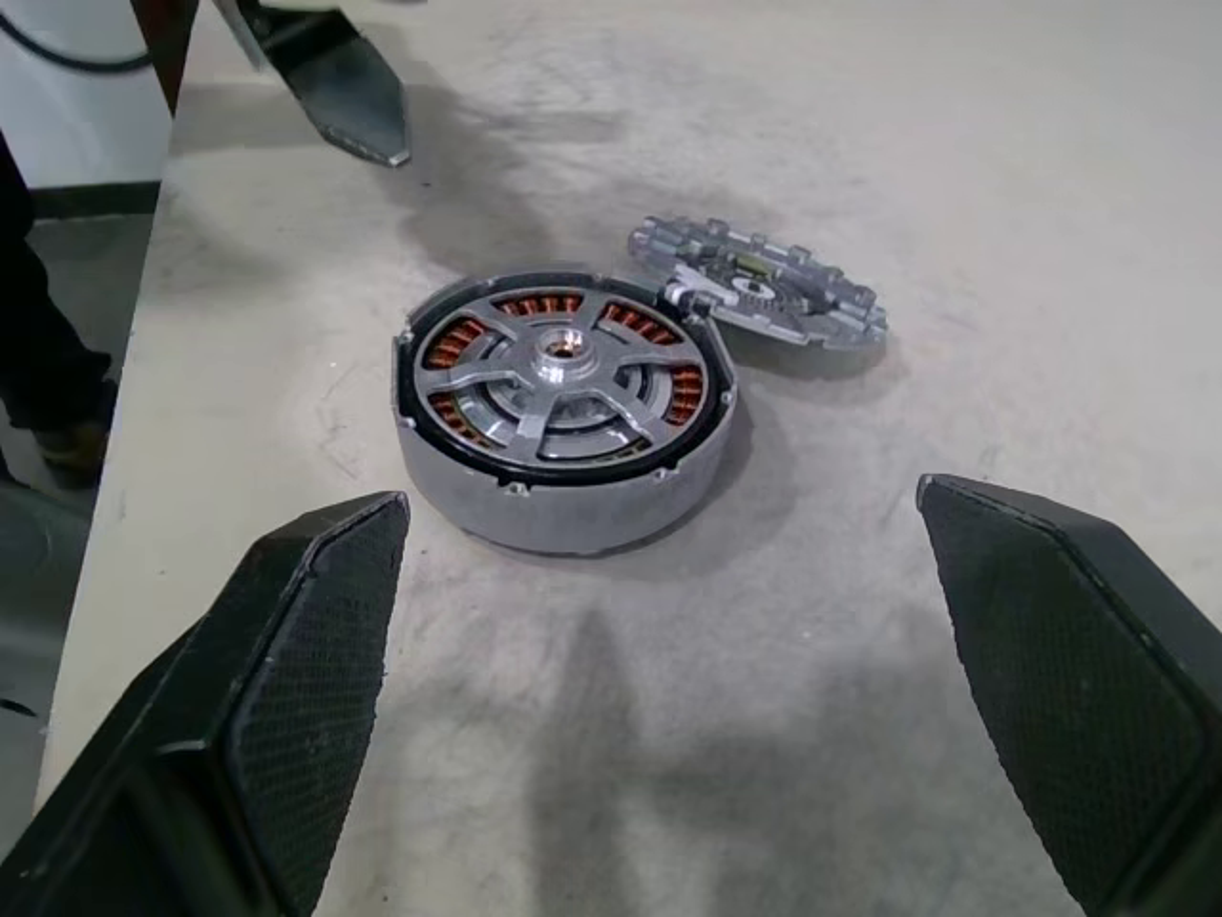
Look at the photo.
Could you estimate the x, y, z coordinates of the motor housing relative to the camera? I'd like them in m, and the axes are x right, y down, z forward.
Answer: (-0.023, 0.011, 0.181)
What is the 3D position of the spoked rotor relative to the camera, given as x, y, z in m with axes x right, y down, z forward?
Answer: (-0.009, -0.021, 0.207)
